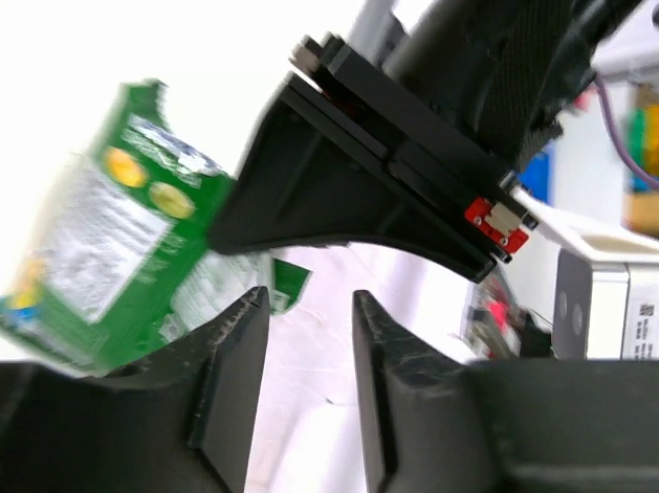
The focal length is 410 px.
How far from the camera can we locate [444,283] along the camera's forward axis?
26.79 inches

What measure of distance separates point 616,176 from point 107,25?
6.842ft

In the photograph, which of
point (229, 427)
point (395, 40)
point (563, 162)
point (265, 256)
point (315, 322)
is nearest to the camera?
point (229, 427)

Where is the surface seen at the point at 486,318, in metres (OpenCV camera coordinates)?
(0.316, 0.146, 0.827)

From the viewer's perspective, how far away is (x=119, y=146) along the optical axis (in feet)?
0.64

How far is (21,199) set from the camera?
217 mm

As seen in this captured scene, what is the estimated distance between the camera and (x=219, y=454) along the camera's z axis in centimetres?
7.7

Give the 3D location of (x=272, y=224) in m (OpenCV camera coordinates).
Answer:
(-0.024, -0.009, 0.177)

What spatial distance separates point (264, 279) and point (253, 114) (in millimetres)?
200

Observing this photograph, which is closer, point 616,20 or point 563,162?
point 616,20

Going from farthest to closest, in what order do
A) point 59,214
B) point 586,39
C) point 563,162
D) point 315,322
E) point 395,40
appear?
point 563,162
point 395,40
point 315,322
point 59,214
point 586,39

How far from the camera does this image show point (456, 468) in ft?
0.12

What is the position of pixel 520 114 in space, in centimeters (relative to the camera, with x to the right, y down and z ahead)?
(6.3, -4.3, 13.5)

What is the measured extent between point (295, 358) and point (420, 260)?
0.29m

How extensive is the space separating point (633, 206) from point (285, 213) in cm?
214.4

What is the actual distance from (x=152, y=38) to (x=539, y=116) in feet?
0.82

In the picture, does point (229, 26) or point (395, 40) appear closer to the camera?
point (229, 26)

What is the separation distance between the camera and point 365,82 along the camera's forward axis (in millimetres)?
134

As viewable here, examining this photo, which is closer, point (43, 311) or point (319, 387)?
point (43, 311)

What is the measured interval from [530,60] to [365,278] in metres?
0.37

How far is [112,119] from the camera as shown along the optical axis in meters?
0.20

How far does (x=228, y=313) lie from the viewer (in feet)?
0.38

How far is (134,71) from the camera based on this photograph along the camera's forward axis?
0.871 ft
